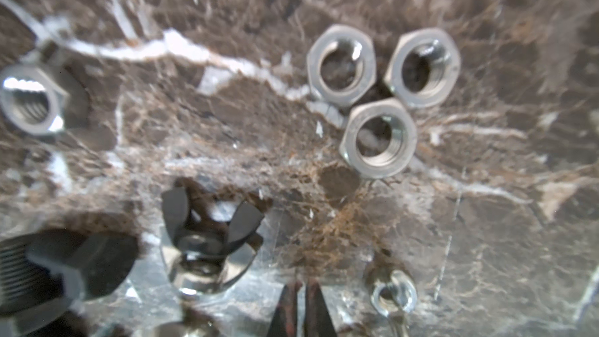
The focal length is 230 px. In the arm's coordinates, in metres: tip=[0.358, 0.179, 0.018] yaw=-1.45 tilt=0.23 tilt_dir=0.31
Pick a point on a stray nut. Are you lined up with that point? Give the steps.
Stray nut: pixel (380, 166)
Spot straight below the gripper: (302, 283)
Error right in the picture ≈ 0.026 m
Error up in the picture ≈ 0.054 m
Picture right, in the arm's axes = (cos(yaw), sin(yaw)) = (cos(-1.45), sin(-1.45)) = (0.121, -0.993)
Picture up, in the arm's axes = (-sin(yaw), cos(yaw)) = (0.993, 0.121)
Move = error right · picture right + error up · picture up = 0.026 · (0.121, -0.993) + 0.054 · (0.993, 0.121) = (0.057, -0.019) m
New position = tip + move = (0.358, 0.179) + (0.057, -0.019) = (0.415, 0.160) m
Distance to move = √(0.057² + (-0.019)²) = 0.060 m
Lined up (within 0.02 m)? 0.060 ≥ 0.02, so no
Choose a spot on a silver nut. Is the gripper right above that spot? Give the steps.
Silver nut: pixel (340, 35)
Spot straight below the gripper: (302, 283)
Error right in the picture ≈ 0.011 m
Error up in the picture ≈ 0.091 m
Picture right, in the arm's axes = (cos(yaw), sin(yaw)) = (cos(-1.45), sin(-1.45)) = (0.121, -0.993)
Picture up, in the arm's axes = (-sin(yaw), cos(yaw)) = (0.993, 0.121)
Move = error right · picture right + error up · picture up = 0.011 · (0.121, -0.993) + 0.091 · (0.993, 0.121) = (0.092, 0.000) m
New position = tip + move = (0.358, 0.179) + (0.092, 0.000) = (0.450, 0.179) m
Distance to move = √(0.092² + 0.000²) = 0.092 m
Lined up (within 0.02 m)? 0.092 ≥ 0.02, so no
